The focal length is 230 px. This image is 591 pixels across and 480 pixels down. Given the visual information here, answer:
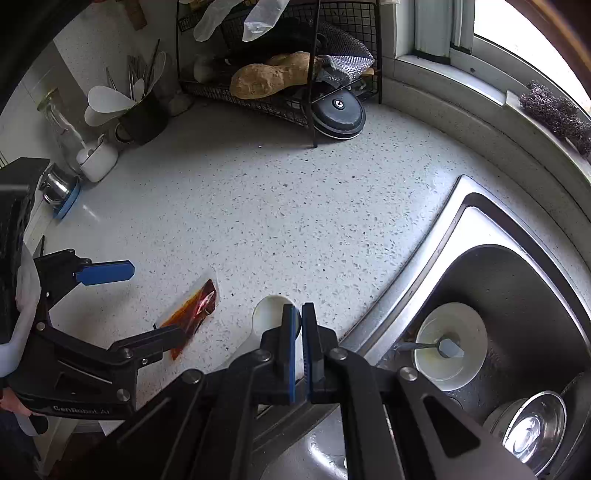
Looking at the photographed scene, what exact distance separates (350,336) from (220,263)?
0.121m

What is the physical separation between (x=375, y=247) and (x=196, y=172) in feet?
0.737

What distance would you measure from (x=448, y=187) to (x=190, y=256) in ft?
0.862

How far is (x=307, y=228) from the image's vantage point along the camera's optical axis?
187mm

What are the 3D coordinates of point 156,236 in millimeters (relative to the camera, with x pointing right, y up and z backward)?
(-157, 16, -216)

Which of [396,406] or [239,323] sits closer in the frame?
[396,406]

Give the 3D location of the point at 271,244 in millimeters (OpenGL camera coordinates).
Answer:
(-22, 6, -187)

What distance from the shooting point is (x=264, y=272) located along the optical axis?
17.7 cm

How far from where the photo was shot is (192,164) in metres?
0.261

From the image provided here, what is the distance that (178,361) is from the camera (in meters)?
0.154

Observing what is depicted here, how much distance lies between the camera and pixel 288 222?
19.3 cm

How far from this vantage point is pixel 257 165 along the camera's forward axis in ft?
0.765

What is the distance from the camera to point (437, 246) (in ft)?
0.521

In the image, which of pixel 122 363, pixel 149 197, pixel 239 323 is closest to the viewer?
pixel 122 363

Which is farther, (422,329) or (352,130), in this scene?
(422,329)

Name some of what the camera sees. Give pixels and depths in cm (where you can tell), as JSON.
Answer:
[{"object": "wire rack", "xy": [283, 95]}, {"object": "steel sink", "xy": [517, 281]}, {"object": "white bowl", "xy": [469, 325], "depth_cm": 24.6}]

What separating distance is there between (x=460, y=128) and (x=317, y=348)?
0.298 metres

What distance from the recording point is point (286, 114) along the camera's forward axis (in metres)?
0.228
